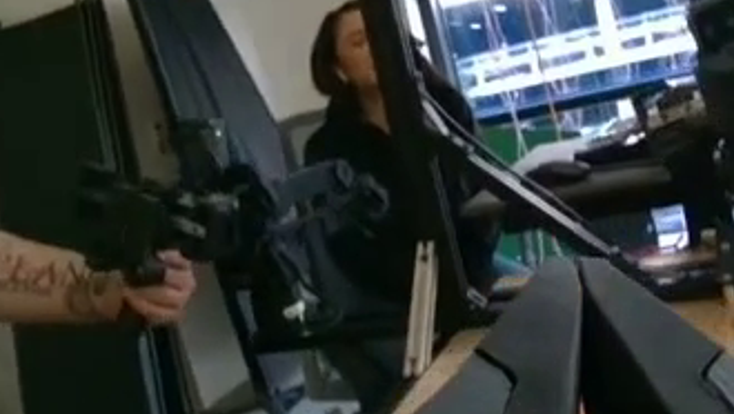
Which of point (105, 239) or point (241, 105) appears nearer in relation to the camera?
point (105, 239)

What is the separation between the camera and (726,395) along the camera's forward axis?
0.199ft

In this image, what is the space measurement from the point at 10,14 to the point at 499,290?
2938 mm

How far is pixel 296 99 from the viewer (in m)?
3.66

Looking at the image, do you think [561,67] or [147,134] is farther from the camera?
[561,67]

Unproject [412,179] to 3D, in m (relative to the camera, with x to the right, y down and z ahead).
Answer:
(0.053, -0.031, 0.811)

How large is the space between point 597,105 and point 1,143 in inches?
105.49

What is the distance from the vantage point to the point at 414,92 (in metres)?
0.79

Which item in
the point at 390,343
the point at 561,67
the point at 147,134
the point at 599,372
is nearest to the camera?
the point at 599,372

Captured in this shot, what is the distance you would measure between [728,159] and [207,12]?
10.064 feet

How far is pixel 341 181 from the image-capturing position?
99.1cm

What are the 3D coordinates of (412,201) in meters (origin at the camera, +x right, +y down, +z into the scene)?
(0.054, -0.007, 0.819)

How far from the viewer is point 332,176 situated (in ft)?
3.22

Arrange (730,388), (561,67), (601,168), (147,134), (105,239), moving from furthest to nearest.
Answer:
(561,67) → (147,134) → (601,168) → (105,239) → (730,388)

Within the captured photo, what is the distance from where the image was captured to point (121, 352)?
2.86 metres

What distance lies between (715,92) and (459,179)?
342mm

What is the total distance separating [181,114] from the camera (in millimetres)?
2869

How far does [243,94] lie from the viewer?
10.985 ft

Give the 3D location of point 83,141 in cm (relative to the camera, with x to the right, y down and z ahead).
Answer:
(-104.5, -25.5, 297.2)

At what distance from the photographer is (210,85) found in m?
3.15

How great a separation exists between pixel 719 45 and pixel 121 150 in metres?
2.70

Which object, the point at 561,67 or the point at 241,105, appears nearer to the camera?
the point at 241,105

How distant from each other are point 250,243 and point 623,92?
309.5 cm
